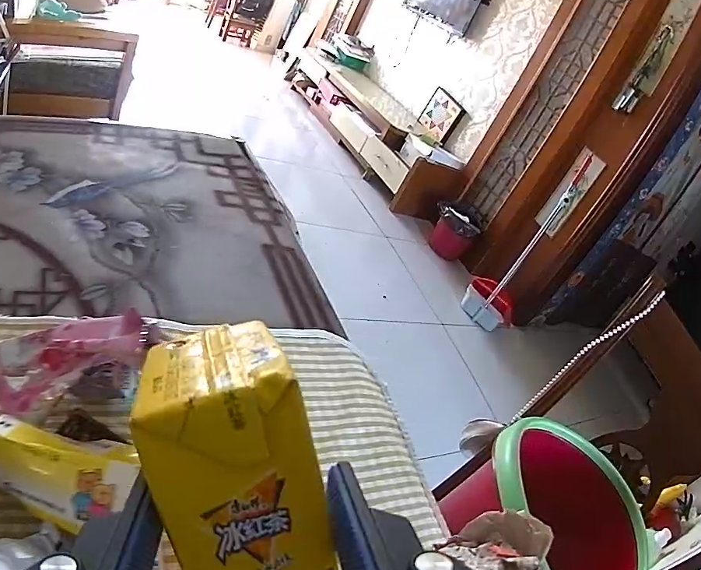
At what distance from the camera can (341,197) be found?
2574mm

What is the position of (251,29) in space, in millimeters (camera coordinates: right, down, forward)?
(-876, -2686, 4433)

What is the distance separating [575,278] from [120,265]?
2.44 meters

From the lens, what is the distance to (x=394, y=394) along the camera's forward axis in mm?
1611

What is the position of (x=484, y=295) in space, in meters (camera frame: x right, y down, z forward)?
(0.661, 0.036, 2.302)

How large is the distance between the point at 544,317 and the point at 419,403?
1.26 metres

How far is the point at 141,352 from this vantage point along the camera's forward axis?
0.23m

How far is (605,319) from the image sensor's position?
10.026ft

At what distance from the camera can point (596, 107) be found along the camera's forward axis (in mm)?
2031

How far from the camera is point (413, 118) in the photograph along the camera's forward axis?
3.07m

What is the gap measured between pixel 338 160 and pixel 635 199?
1783mm

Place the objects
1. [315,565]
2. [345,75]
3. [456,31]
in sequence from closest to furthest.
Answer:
1. [315,565]
2. [456,31]
3. [345,75]

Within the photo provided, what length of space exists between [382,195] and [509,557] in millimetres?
2764

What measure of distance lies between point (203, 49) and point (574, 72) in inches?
123.91

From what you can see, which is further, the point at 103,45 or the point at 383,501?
the point at 103,45

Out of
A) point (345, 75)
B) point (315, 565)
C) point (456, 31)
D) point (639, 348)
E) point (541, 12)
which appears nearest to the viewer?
point (315, 565)

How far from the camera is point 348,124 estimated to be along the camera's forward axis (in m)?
3.09

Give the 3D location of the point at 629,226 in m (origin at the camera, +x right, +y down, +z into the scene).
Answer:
(1.522, -0.362, 2.265)

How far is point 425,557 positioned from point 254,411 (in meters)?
0.04

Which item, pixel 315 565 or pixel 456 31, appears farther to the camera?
pixel 456 31

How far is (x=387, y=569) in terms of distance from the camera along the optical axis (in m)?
0.07

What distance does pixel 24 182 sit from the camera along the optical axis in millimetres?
436

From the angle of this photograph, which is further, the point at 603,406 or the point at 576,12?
the point at 603,406
